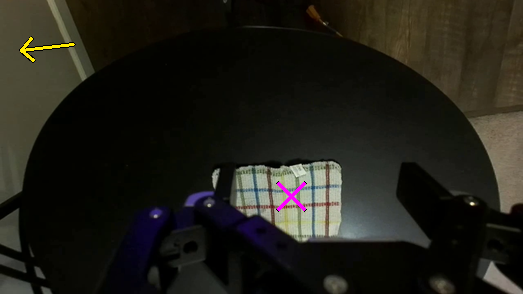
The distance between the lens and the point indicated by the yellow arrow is 91.1 centimeters.
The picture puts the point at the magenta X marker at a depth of 61.2 centimeters.
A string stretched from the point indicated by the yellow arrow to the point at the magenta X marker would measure 93.5 centimeters.
